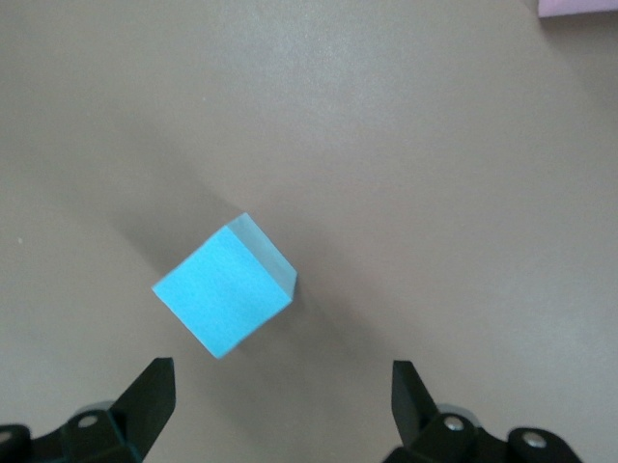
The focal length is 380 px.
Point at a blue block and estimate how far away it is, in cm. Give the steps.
Location: (235, 284)
Edge pixels: (197, 248), (261, 323)
Apparent size = √((261 - 197)² + (323 - 248)²) = 99 px
Actual size ≈ 5.8 cm
Distance from the camera = focal length × actual size / apparent size = 380 × 5.8 / 99 = 22.3 cm
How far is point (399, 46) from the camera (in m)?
0.251
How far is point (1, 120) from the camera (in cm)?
25.7
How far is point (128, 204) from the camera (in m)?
0.269
